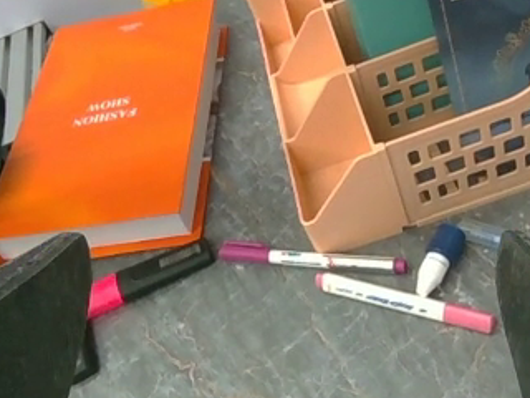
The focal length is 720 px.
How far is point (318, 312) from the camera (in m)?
0.488
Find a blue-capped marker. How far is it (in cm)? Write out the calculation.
Location: (446, 244)
Opposite edges: (422, 296), (456, 228)
Size in the image = √((456 - 422)² + (296 - 228)²) = 76 px
Real size ≈ 5.1 cm
Depth = focal length · real size / size in the image = 720 · 5.1 / 76 = 48.3 cm
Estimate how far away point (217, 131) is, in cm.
63.7
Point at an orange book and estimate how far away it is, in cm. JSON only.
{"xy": [105, 176], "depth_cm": 56.9}
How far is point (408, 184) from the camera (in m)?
0.475
